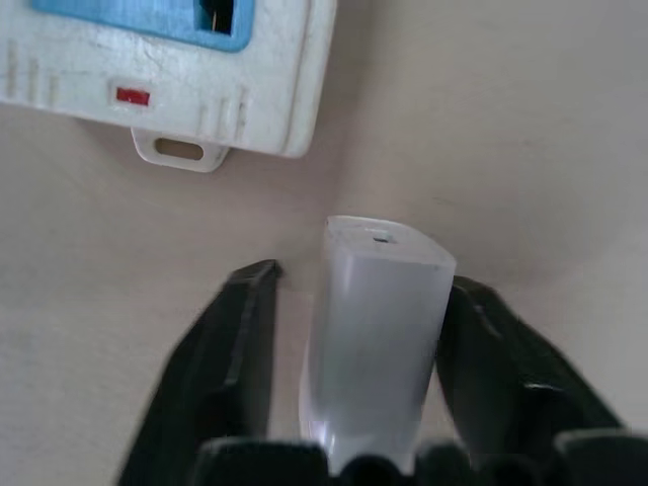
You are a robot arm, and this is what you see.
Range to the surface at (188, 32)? I'd say 6.8 cm.
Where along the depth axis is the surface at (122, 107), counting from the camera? About 7.1 cm.
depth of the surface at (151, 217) 10.0 cm.
